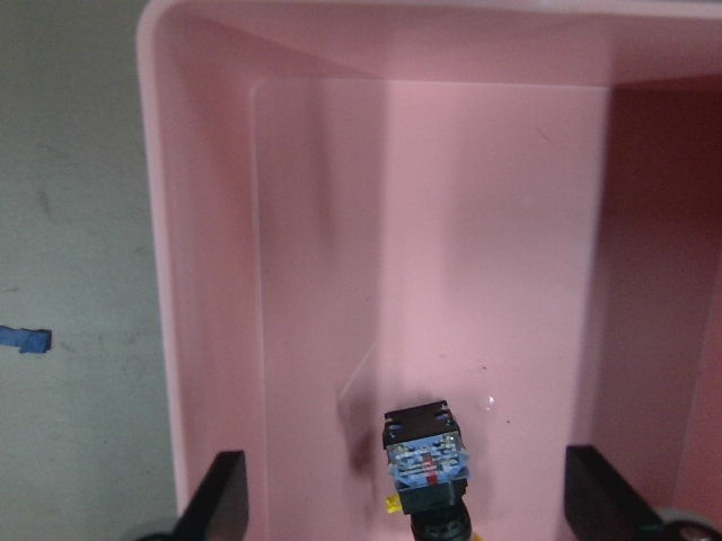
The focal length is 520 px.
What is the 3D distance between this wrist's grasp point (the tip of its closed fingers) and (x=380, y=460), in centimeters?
10.9

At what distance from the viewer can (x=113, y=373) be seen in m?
0.25

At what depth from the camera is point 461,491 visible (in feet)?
0.77

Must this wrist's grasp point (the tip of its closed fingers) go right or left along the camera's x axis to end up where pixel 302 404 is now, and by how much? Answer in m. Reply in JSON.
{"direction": "left", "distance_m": 0.041}

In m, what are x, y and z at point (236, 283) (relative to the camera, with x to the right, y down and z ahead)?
(-0.050, 0.004, 0.206)

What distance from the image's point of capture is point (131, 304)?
0.803ft

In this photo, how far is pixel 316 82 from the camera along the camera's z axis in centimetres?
22.0

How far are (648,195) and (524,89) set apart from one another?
75 millimetres

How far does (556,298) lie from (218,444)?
16.2 centimetres

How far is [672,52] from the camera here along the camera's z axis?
16.2cm

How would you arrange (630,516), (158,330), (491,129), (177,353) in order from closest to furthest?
(630,516) → (177,353) → (491,129) → (158,330)

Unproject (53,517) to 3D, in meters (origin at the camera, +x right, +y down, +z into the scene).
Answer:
(-0.161, 0.128, 0.272)

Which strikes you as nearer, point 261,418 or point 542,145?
point 542,145

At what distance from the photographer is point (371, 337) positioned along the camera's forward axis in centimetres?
24.8

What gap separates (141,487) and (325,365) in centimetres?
11.8

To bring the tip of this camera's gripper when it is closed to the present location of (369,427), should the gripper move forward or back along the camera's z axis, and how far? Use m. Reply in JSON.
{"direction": "forward", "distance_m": 0.098}

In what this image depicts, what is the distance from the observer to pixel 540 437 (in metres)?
0.26

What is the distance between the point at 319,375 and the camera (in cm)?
25.1

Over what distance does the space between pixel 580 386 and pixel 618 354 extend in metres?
0.02

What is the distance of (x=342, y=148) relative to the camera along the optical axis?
22.7cm

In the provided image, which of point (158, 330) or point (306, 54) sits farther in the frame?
point (158, 330)

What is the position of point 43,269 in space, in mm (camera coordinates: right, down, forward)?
(-147, -1, 240)

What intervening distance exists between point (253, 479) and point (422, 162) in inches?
6.59

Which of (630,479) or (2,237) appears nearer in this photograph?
(2,237)

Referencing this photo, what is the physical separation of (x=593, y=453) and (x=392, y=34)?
5.07 inches

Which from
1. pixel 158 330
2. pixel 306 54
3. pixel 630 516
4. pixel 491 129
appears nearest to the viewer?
pixel 630 516

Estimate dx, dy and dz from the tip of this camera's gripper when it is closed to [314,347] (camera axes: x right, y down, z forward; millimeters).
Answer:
(-35, -22, 87)
